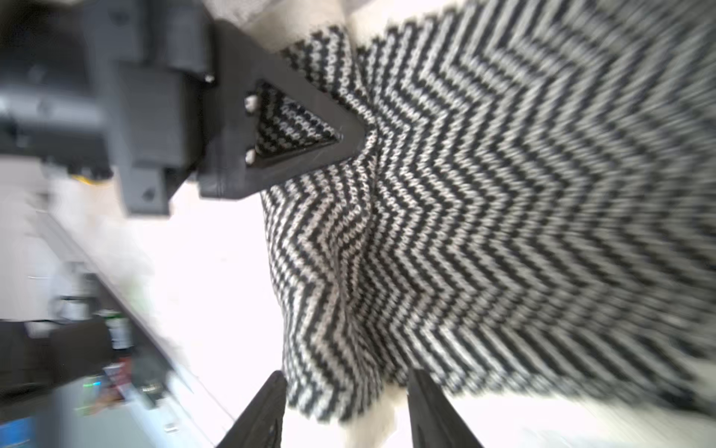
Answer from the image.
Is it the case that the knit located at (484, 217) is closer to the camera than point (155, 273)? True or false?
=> True.
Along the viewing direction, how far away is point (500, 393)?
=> Point (500, 393) sits 14.0 centimetres from the camera.
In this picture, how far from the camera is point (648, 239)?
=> Point (648, 239) lies at roughly 10.4 centimetres from the camera.
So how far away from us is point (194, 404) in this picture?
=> The distance between the lens and point (194, 404) is 27.8 centimetres.
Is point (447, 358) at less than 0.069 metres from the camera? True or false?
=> False.
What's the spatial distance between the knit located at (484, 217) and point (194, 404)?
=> The Euclidean distance from the knit located at (484, 217) to point (194, 404) measures 34.0 centimetres.
